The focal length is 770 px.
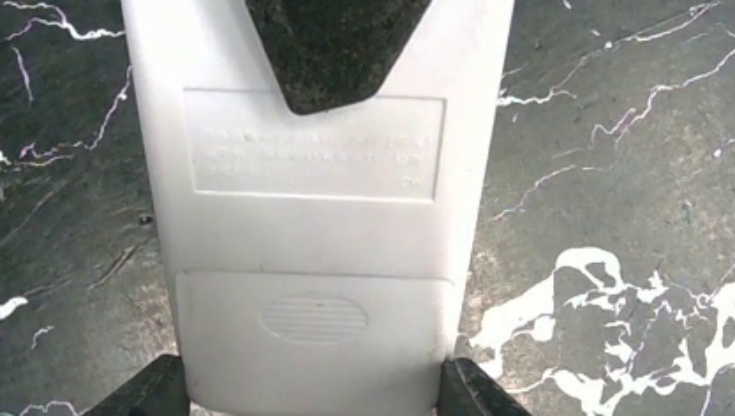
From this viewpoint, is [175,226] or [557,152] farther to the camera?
[557,152]

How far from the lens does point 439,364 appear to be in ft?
0.461

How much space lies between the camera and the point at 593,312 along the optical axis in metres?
0.237

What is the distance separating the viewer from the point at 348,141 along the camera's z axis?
0.377ft

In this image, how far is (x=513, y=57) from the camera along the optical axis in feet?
0.783

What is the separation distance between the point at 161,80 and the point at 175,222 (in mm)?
25

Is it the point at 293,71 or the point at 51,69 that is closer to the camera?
the point at 293,71

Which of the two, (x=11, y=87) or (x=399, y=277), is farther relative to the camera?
(x=11, y=87)

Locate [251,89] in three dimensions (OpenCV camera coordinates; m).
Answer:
(-0.017, -0.017, 0.111)

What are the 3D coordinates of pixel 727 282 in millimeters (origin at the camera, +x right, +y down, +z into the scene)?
(113, 24, 240)

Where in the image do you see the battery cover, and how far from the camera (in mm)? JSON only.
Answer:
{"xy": [314, 319], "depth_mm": 134}

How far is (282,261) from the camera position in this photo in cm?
12.8

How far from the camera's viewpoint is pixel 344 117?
11.3cm

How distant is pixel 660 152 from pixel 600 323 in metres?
0.056

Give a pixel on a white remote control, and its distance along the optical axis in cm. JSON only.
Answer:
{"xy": [311, 207], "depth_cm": 12.2}

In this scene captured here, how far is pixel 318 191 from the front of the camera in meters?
0.120

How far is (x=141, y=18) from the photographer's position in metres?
0.105

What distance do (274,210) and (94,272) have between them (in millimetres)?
128

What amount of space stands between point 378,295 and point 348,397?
25mm
